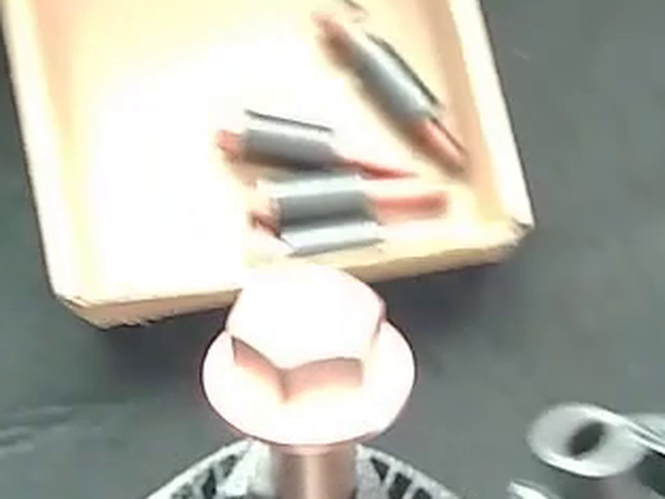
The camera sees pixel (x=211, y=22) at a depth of 393 mm.
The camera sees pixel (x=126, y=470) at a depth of 329 mm.
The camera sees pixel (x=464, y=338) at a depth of 351 mm.
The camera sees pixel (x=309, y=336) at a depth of 101 mm.
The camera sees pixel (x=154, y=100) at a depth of 379 mm.
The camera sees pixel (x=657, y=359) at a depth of 353 mm.
